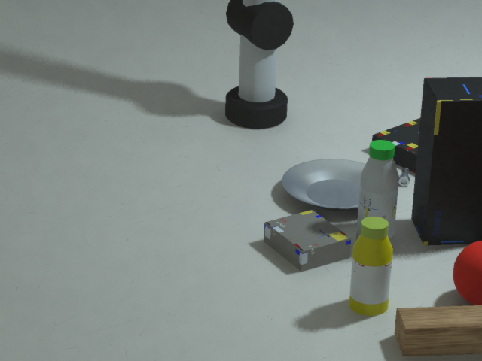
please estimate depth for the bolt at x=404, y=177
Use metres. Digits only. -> 1.99
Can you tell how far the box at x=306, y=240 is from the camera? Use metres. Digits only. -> 1.79
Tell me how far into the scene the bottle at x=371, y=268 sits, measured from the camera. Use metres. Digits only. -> 1.67
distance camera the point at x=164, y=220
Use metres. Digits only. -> 1.89
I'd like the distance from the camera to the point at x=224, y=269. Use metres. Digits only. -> 1.78
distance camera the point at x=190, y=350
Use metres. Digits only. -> 1.62
